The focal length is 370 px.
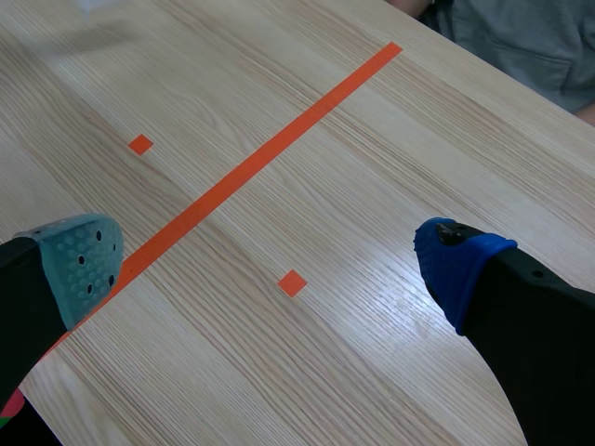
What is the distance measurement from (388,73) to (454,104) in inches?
3.51

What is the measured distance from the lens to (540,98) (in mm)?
452

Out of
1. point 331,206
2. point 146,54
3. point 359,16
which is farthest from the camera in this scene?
point 359,16

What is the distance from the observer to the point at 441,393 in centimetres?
30.4

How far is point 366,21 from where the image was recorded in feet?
1.61

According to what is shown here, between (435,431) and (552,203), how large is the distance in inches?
10.59

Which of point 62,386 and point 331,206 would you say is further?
point 331,206

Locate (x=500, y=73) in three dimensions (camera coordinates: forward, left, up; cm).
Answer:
(46.7, -25.7, 19.2)

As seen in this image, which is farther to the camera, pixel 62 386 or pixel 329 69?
pixel 329 69

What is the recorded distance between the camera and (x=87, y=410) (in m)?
0.28

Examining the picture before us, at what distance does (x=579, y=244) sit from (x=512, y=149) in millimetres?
125

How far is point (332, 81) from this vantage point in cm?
44.0

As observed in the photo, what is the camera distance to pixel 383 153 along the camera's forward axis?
0.40 metres

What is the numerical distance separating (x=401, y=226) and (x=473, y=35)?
474mm

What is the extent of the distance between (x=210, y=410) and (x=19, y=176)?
0.29 m

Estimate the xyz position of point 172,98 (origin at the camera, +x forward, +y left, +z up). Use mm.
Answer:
(412, 148, 141)

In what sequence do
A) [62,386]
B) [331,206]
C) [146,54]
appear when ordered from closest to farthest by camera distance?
[62,386] → [331,206] → [146,54]

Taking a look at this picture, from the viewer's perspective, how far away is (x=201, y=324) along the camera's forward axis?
313 millimetres

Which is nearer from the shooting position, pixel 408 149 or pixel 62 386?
pixel 62 386

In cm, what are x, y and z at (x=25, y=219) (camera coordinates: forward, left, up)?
(33.9, 26.2, 0.2)

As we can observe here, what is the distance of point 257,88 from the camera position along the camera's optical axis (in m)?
0.43

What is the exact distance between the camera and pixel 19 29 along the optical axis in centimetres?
43.8

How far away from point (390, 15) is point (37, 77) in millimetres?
451
